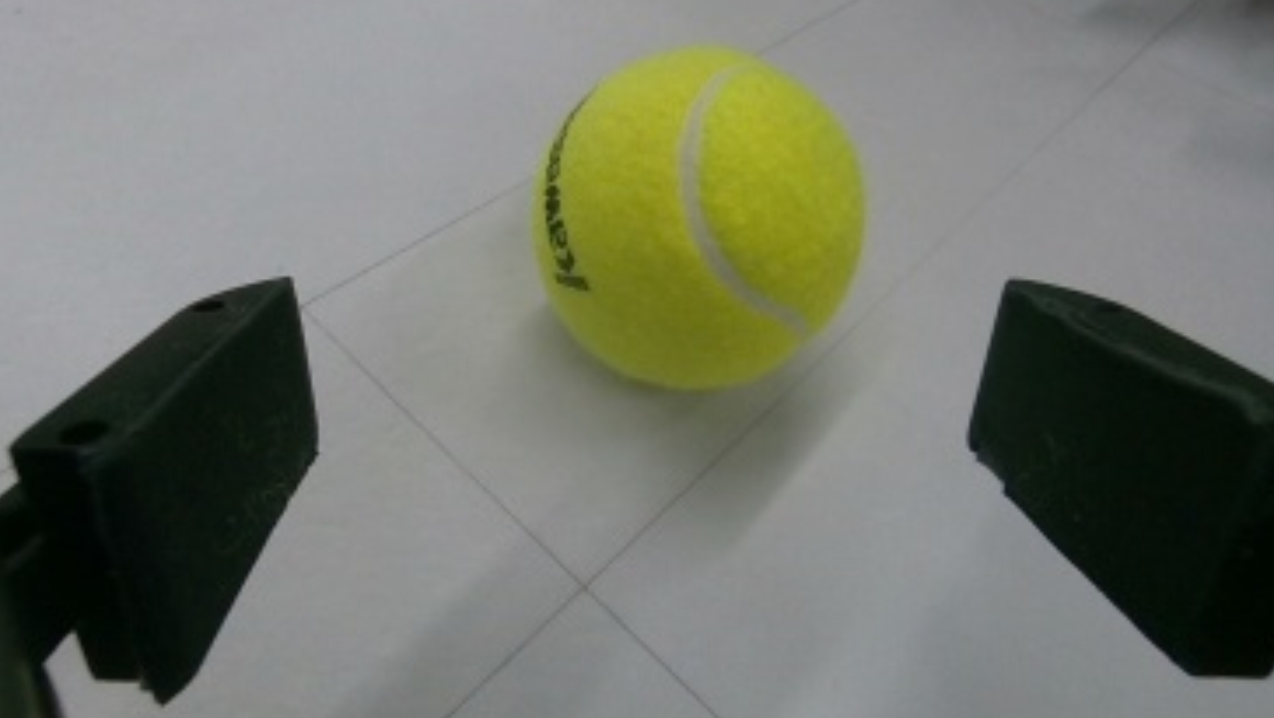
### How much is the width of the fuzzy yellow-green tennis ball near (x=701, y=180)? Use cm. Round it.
around 6 centimeters

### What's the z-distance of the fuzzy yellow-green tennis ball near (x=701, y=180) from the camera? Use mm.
around 125 millimeters

